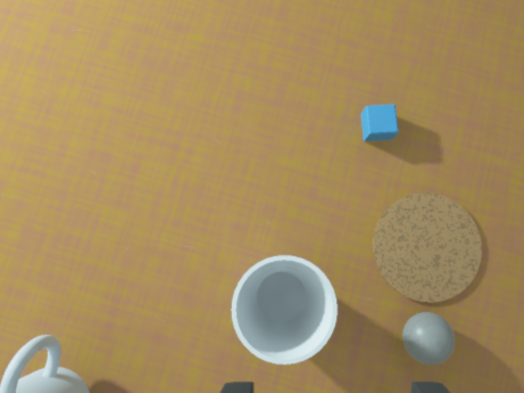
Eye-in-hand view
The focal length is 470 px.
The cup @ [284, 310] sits 31.1 cm from the gripper's fingertips.
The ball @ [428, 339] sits 29.6 cm from the gripper's fingertips.
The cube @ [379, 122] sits 33.5 cm from the gripper's fingertips.
